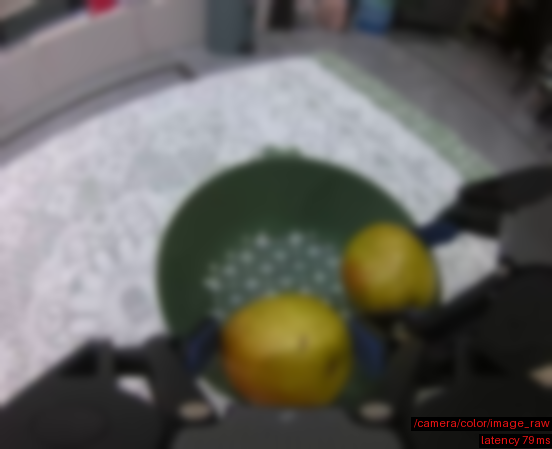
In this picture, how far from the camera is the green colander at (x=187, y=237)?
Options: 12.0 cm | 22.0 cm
22.0 cm
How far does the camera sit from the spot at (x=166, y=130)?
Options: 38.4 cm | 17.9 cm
38.4 cm
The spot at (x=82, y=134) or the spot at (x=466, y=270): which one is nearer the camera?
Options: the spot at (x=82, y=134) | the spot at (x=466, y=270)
the spot at (x=466, y=270)
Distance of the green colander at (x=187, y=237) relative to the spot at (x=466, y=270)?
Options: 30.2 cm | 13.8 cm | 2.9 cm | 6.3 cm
30.2 cm
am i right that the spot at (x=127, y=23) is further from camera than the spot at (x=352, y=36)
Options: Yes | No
No
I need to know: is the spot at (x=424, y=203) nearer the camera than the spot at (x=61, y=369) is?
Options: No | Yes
No
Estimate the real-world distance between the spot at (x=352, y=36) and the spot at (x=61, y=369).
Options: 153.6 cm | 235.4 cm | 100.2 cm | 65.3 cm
235.4 cm
